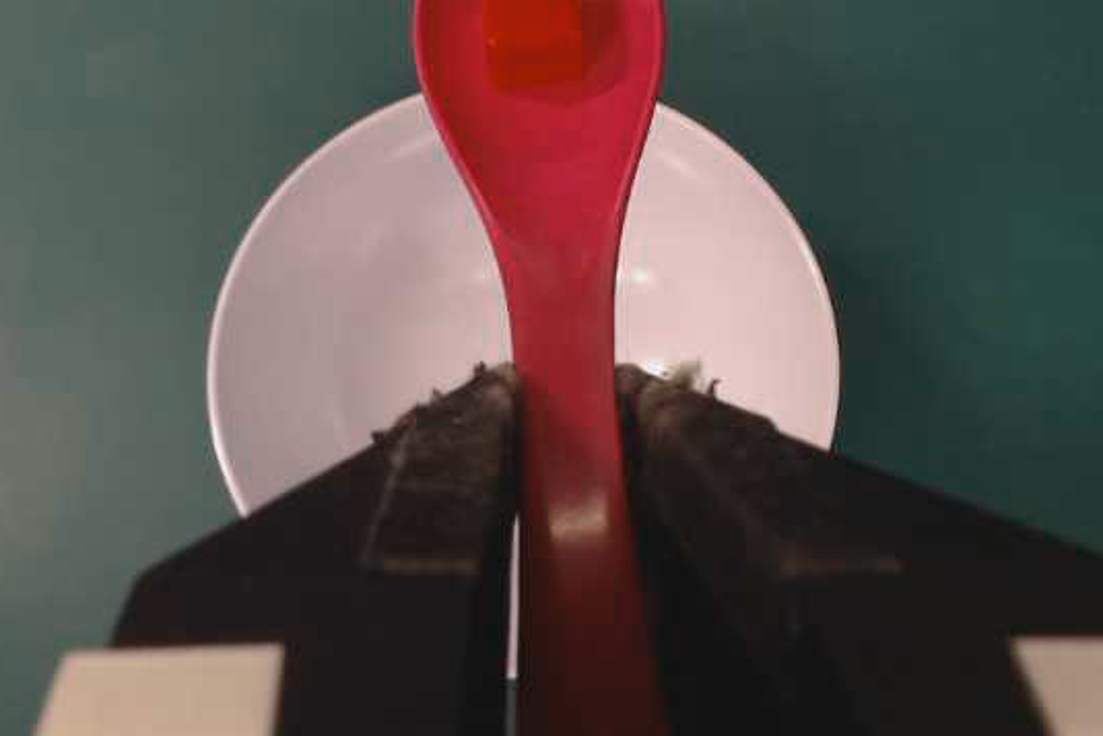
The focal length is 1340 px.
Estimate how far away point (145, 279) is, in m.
0.41
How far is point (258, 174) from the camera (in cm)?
41.7
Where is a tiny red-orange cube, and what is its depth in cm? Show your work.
Position in the image: (535, 19)
Edge pixels: (484, 25), (583, 18)
Size in the image = √((583 − 484)² + (25 − 18)²) = 99 px
Real size ≈ 1.2 cm
Distance = focal length × real size ÷ size in the image = 1340 × 1.2 ÷ 99 = 16.2 cm
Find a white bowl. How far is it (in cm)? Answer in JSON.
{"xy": [320, 328], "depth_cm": 35.8}
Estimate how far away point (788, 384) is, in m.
0.33
